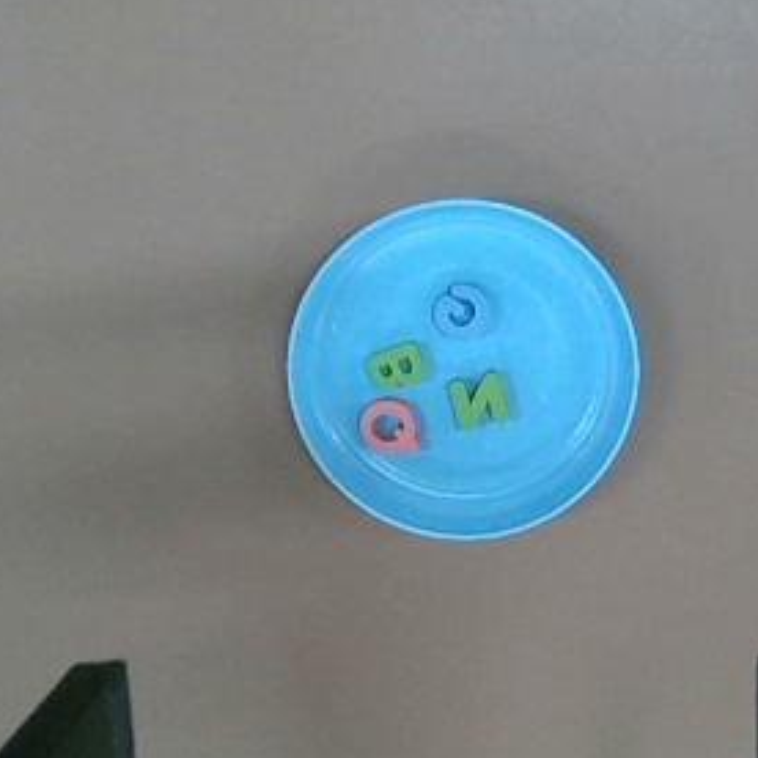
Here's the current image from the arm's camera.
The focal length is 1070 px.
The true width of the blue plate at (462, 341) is 7.7 in.
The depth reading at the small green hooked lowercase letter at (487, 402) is 24.2 in.
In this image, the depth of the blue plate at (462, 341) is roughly 24.2 in.
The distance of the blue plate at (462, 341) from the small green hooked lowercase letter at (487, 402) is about 1.5 in.
